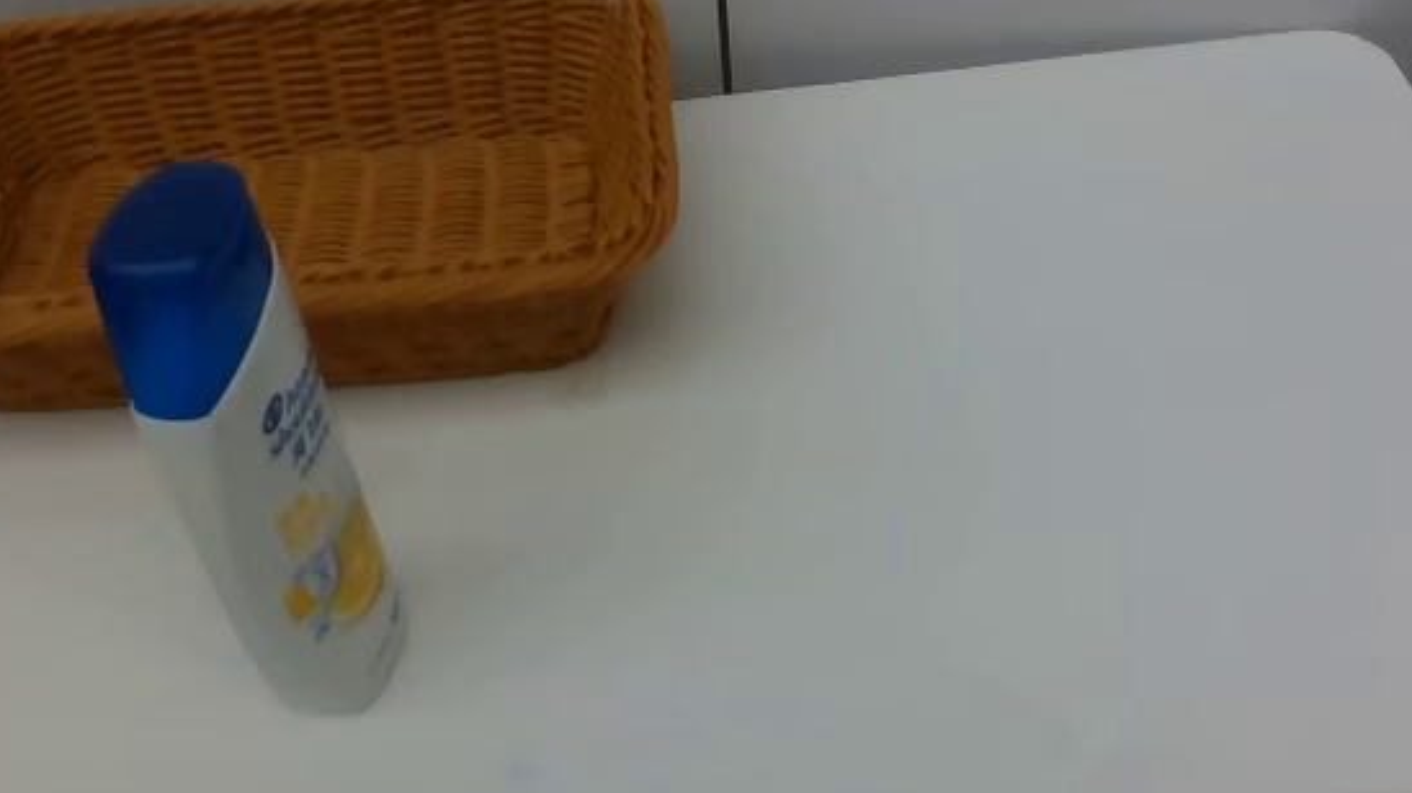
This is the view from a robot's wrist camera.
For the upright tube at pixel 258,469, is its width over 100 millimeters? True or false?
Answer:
False.
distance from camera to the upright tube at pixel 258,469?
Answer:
Roughly 39.3 centimeters from the viewpoint.
